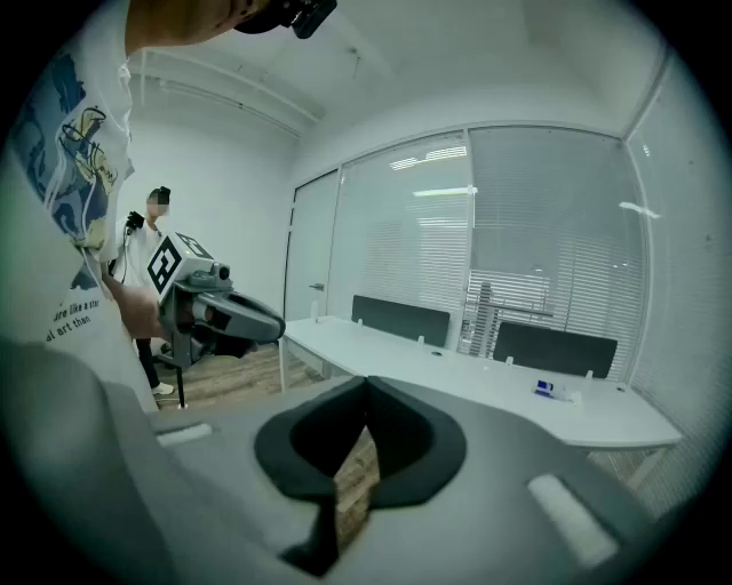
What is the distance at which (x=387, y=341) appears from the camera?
1115 mm

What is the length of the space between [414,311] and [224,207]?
7.598 feet

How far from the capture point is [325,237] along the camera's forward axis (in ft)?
5.535

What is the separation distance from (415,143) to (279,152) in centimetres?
196.2

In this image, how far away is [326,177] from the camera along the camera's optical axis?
169.9 centimetres

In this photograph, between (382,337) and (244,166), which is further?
(244,166)

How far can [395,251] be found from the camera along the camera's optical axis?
1.244 m

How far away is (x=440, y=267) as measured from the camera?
1.060 m

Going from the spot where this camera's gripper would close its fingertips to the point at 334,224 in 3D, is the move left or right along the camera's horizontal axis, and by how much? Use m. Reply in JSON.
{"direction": "left", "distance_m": 0.312}

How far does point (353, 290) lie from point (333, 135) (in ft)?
6.170

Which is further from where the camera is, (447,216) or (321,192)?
(321,192)

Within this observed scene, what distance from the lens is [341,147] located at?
155.2 cm

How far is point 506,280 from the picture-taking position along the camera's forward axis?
84.0cm

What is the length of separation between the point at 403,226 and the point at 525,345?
1.093 metres

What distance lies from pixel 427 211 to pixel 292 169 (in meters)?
2.165

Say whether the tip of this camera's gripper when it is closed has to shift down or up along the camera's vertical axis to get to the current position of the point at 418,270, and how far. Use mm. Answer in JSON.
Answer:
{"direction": "up", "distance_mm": 193}

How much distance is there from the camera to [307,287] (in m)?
1.880

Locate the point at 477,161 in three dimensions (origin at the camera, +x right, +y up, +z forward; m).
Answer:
(0.737, 0.866, 0.883)

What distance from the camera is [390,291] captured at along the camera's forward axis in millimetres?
1272

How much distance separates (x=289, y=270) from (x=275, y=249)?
0.375 m

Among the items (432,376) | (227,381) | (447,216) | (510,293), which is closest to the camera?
(432,376)

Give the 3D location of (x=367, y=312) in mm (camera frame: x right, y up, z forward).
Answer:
(2, -174, 1359)

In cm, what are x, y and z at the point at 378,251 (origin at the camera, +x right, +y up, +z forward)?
(8.2, 30.3, 132.9)

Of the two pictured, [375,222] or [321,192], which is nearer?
[375,222]

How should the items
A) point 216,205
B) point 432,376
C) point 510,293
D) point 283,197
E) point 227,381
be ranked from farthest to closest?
point 283,197
point 216,205
point 227,381
point 510,293
point 432,376

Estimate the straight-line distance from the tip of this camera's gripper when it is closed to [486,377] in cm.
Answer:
89.2

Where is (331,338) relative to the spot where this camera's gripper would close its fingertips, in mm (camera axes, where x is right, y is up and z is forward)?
(-224, -253, 956)
